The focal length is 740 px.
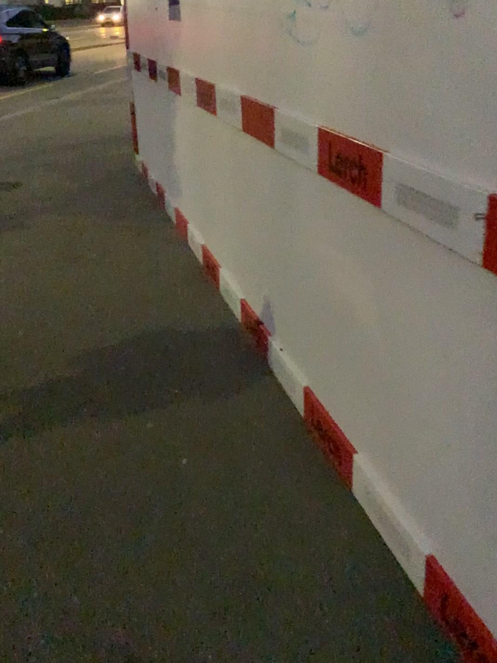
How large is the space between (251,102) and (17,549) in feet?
6.39

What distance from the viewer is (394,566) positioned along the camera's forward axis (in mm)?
2088

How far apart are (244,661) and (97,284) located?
2912mm

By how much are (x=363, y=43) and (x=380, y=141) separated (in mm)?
267

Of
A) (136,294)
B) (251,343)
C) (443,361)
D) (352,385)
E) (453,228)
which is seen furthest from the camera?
(136,294)

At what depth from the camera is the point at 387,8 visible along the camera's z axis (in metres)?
1.75

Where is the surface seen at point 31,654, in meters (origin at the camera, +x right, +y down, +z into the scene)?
(-0.54, 0.81, 1.88)

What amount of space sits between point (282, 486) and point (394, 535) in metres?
0.49

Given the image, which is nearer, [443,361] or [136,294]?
[443,361]

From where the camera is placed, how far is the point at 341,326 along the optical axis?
2.36 metres

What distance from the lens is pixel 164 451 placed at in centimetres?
270

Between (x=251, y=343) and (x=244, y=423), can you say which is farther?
(x=251, y=343)

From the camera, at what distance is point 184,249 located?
16.1 feet

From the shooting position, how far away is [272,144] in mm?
2866

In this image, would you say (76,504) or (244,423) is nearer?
(76,504)

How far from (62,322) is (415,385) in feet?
7.92

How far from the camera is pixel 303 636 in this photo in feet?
6.22

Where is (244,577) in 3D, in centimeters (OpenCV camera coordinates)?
(-1, 70, 210)

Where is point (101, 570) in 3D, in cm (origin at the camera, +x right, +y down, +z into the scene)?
(-42, 69, 215)

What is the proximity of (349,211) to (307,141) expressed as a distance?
0.41 meters

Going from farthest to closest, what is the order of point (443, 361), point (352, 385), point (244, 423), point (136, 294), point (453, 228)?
point (136, 294) > point (244, 423) > point (352, 385) > point (443, 361) > point (453, 228)

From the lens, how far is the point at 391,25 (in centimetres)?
174

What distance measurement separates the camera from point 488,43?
135 centimetres
